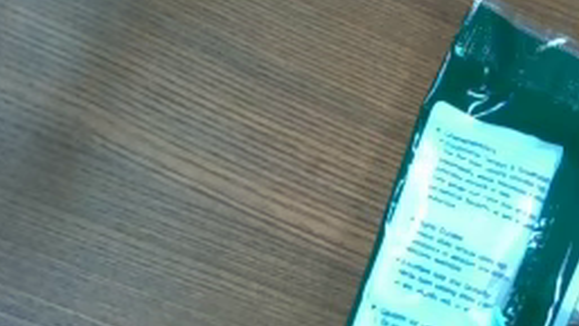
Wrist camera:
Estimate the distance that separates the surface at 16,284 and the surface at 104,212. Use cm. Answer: Best guess: 3.9 centimeters.
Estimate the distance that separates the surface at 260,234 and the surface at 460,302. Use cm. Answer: Best guess: 7.7 centimeters.
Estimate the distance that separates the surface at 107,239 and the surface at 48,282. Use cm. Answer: Best guess: 2.5 centimeters.
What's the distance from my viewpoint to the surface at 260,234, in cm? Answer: The surface at 260,234 sits about 28.0 centimeters away.
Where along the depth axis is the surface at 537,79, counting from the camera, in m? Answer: Roughly 0.270 meters.
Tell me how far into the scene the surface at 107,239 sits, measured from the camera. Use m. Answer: It's 0.281 meters away.
